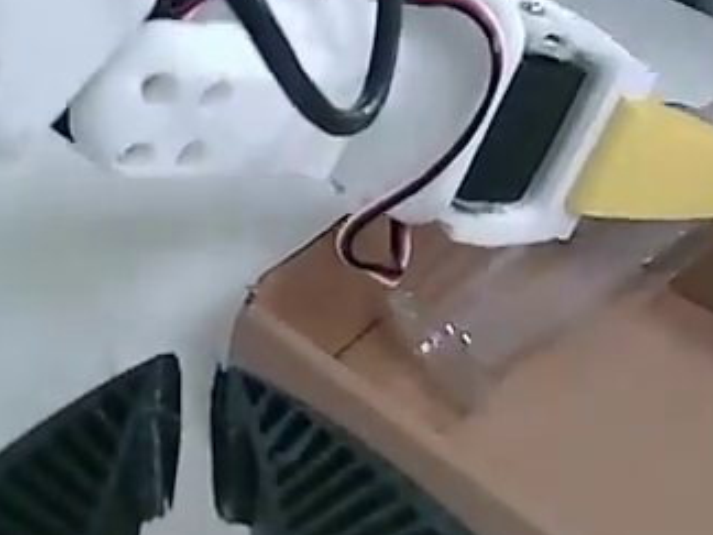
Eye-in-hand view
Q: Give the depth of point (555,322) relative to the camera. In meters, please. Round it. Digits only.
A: 0.31
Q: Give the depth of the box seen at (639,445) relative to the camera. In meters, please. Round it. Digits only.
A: 0.28
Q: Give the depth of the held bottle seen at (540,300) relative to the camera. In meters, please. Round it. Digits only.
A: 0.31
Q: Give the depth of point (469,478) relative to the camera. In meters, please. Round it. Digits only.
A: 0.19
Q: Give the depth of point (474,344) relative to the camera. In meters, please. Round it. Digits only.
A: 0.30
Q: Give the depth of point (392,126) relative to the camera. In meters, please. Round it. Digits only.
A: 0.18
